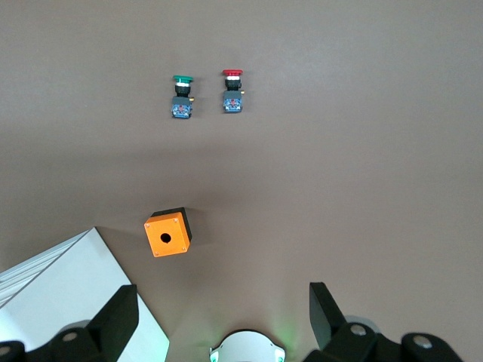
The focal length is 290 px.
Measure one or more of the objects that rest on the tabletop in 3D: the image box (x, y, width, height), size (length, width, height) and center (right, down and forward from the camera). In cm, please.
1. orange box: [144, 207, 48, 50], [8.4, 8.2, 6.2], [-15.0, 10.2, 62.2] cm

